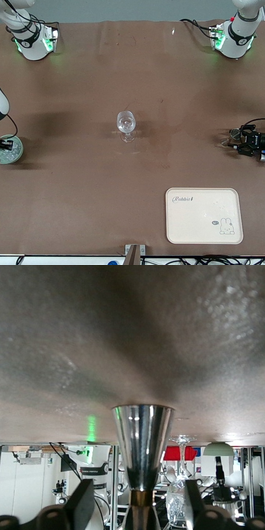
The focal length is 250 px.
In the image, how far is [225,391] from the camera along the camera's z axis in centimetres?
10.6

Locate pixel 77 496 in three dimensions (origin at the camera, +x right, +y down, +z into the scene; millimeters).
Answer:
(-30, 54, 134)

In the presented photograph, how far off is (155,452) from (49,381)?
0.248 ft

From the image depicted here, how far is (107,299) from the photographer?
4.6cm

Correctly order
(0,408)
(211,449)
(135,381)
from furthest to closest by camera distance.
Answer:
(211,449) → (0,408) → (135,381)

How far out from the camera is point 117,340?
60 millimetres

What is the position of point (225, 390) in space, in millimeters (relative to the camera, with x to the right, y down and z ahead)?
(41, -3, 104)

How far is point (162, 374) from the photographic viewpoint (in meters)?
0.085

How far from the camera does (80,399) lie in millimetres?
131

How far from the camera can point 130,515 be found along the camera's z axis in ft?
0.454

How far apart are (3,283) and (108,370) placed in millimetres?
44

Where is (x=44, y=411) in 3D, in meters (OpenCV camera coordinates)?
(-0.061, 0.010, 0.177)

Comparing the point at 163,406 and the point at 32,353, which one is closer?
the point at 32,353

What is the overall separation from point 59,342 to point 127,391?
53mm

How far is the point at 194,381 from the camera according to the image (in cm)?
9.2

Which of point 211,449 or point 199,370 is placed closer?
point 199,370

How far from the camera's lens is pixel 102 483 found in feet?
3.729

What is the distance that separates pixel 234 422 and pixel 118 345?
0.194 meters

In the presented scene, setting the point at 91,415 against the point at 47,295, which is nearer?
the point at 47,295

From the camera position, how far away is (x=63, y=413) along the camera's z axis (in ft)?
0.613

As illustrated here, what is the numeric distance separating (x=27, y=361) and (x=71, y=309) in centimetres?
3.4

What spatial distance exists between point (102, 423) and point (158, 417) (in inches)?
4.82

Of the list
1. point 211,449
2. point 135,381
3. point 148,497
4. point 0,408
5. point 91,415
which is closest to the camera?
point 135,381
